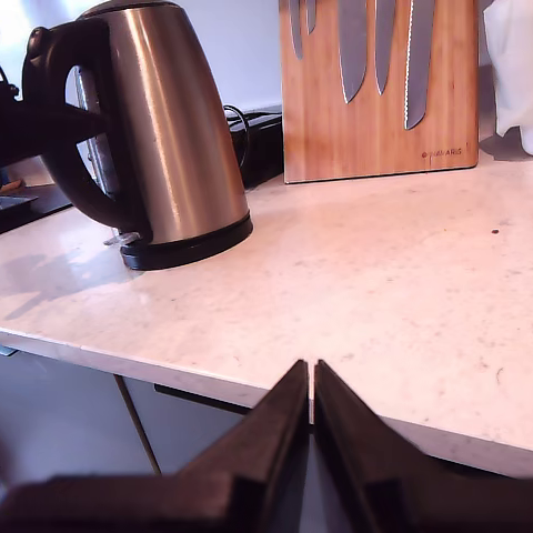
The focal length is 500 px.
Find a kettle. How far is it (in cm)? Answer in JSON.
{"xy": [168, 189], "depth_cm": 49.7}
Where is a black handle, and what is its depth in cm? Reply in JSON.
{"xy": [79, 43], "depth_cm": 43.7}
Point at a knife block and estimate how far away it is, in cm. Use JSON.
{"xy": [335, 139], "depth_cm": 71.9}
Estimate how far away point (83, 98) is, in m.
0.466
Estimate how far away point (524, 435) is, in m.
0.215
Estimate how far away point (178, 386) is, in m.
0.336
